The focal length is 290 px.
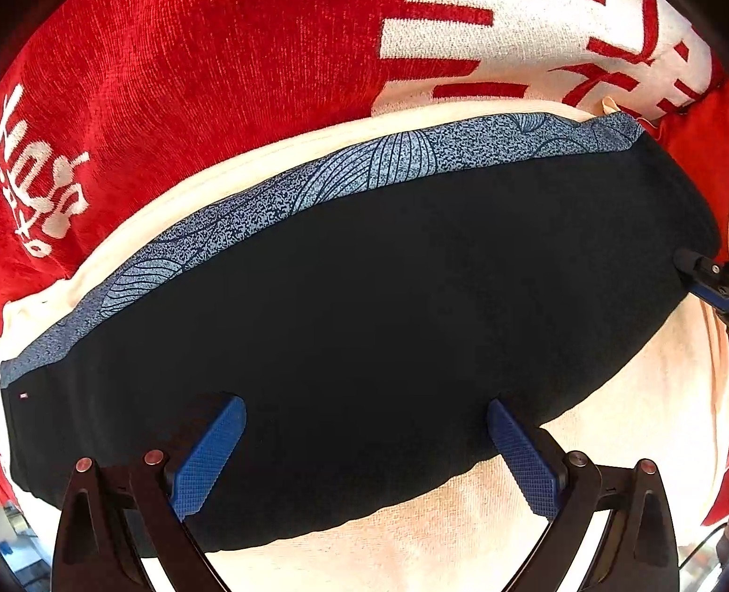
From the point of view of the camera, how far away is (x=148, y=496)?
0.048 metres

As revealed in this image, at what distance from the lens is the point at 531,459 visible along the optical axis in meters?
0.075

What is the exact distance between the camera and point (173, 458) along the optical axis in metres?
0.067

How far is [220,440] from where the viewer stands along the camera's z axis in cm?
9.3

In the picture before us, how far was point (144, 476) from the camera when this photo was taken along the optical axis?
5.6 centimetres

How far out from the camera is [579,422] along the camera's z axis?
0.164 meters
